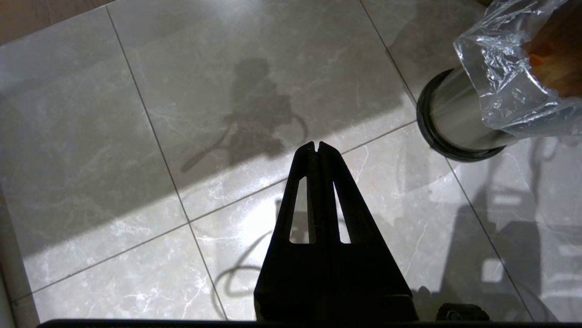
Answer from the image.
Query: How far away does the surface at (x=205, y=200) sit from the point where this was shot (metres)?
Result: 0.692
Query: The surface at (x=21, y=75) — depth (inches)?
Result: 29.6
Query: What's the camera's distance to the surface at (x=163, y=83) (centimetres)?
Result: 74.4
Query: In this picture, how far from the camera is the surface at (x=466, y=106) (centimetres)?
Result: 57.4
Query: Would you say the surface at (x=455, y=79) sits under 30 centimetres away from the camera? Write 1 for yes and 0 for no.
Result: 0
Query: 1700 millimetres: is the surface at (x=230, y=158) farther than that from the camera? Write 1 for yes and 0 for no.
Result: 0
